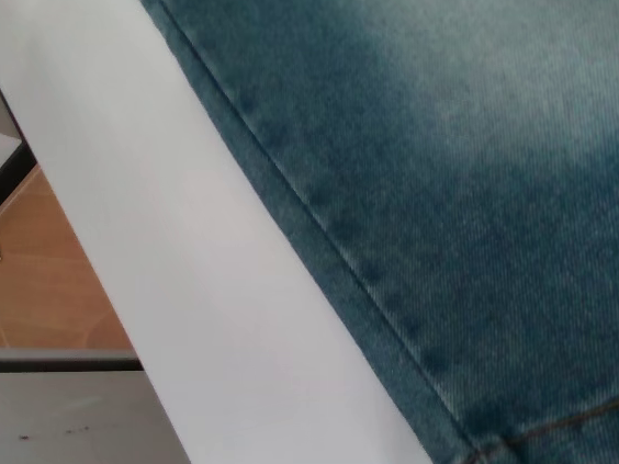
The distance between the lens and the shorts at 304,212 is 23.5 centimetres.
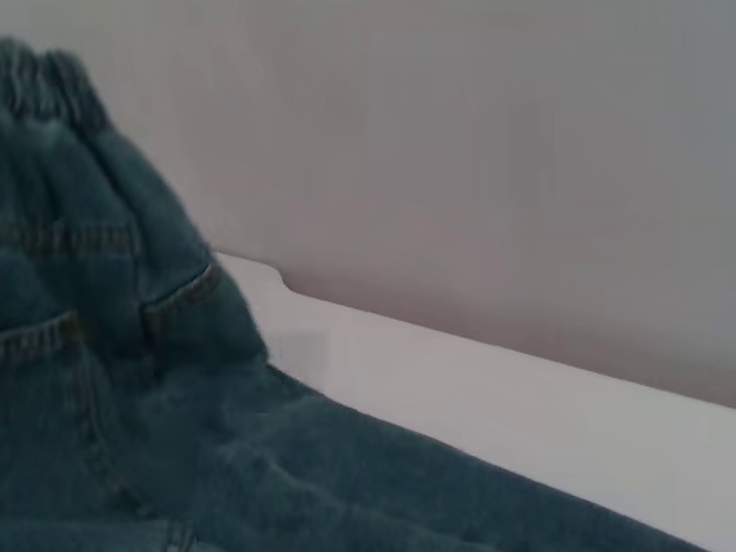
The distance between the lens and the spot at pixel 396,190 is 47.1 centimetres.
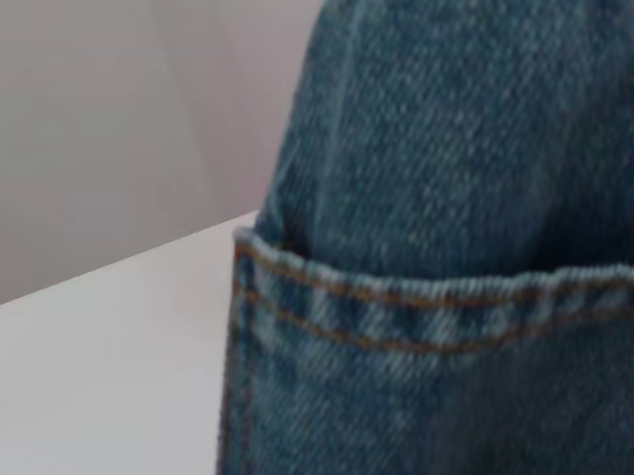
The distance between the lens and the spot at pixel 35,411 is 50.6 centimetres.
